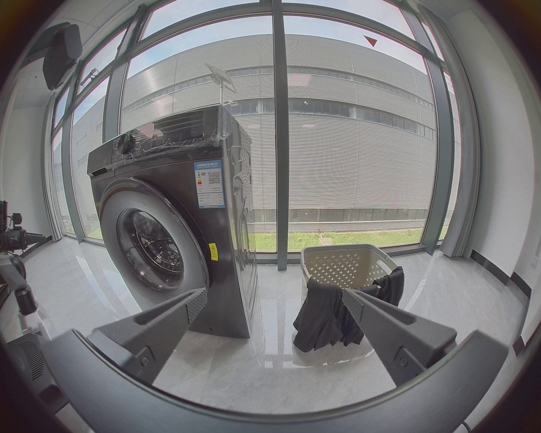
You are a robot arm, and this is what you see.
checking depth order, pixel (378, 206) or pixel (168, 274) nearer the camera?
pixel (168, 274)
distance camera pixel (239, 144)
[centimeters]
42.7
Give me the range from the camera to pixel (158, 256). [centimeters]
48.6
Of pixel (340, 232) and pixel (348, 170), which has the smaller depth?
pixel (348, 170)
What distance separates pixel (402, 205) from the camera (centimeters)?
98.1
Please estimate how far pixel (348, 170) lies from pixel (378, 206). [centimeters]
39.6
